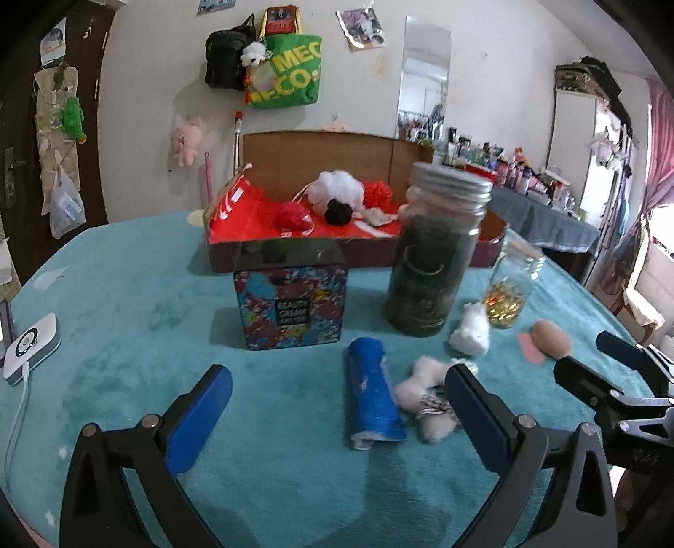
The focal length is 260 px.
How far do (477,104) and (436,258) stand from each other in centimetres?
166.8

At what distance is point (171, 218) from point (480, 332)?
1.661ft

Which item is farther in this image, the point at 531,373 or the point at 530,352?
the point at 530,352

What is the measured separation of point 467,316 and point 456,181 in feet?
0.371

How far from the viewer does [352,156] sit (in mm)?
439

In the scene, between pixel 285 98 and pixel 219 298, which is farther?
pixel 285 98

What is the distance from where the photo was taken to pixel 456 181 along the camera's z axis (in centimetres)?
13.2

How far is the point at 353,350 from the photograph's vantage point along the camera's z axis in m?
0.169

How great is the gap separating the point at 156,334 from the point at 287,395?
123 millimetres

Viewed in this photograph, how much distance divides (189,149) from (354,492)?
1.389 metres

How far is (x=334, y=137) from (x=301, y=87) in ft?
2.456

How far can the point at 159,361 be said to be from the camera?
152 millimetres

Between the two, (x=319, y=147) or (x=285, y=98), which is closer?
(x=319, y=147)

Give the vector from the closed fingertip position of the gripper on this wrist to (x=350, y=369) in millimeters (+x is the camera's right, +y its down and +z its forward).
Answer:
(9, 15, 31)

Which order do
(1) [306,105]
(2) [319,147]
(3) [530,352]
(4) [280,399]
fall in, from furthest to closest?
(1) [306,105], (2) [319,147], (3) [530,352], (4) [280,399]

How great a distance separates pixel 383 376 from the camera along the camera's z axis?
14.8 cm

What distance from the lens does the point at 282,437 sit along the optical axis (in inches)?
4.88

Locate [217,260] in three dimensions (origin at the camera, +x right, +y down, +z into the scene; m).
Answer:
(-0.121, -0.033, 0.240)

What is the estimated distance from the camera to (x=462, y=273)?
0.568 feet

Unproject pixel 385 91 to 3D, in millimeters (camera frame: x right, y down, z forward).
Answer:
(251, -1058, 1042)

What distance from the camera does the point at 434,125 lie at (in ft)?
3.844

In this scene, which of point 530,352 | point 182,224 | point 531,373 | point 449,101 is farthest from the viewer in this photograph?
point 449,101

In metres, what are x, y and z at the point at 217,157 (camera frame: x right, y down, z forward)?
(-0.622, -0.701, 1.105)

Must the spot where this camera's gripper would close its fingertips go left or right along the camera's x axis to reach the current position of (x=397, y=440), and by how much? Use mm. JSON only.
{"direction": "right", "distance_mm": 33}

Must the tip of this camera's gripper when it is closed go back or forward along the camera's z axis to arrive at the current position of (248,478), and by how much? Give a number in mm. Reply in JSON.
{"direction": "back", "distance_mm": 30}

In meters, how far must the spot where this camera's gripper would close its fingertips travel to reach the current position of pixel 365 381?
0.026

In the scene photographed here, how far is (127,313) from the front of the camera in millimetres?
186
